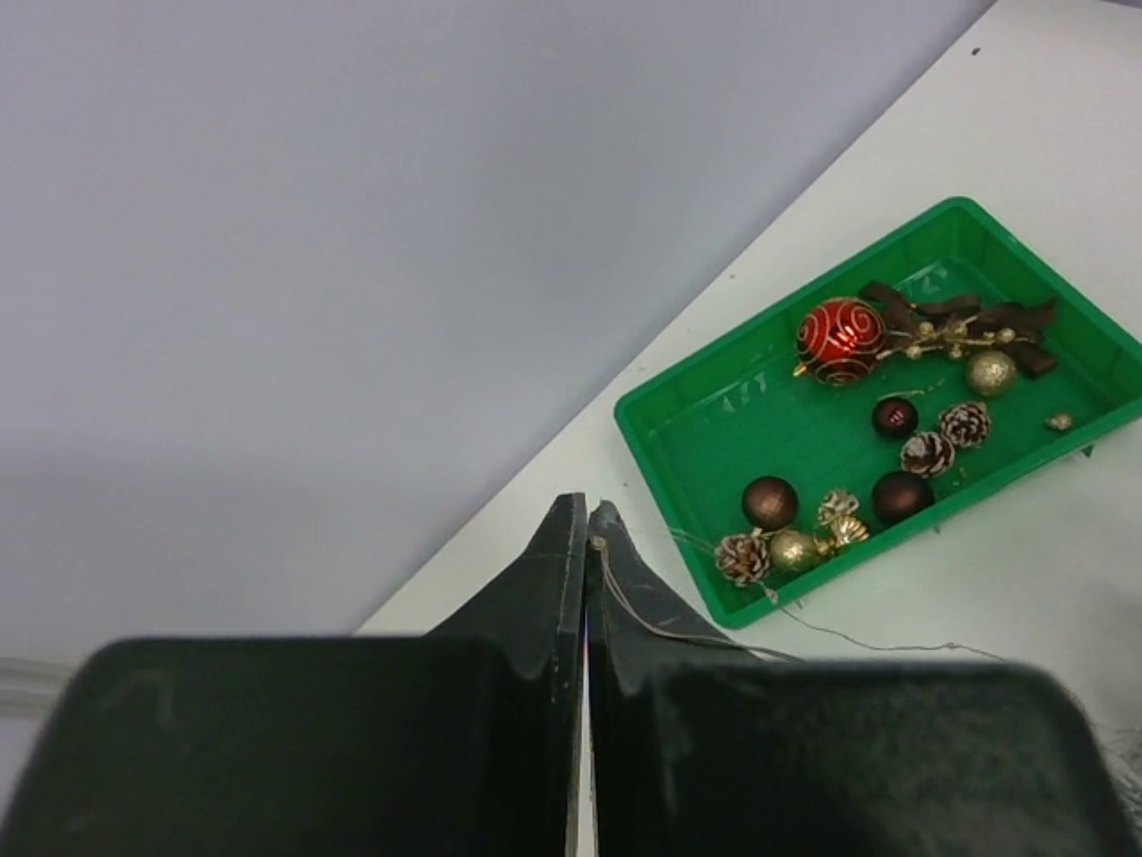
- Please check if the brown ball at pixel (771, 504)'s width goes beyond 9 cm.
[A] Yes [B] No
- [B]
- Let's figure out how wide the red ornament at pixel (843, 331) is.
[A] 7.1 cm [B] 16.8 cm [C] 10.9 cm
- [A]
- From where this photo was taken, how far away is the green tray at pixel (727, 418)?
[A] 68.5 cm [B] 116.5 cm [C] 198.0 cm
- [A]
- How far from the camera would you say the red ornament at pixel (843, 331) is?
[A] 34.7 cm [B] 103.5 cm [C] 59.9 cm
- [C]
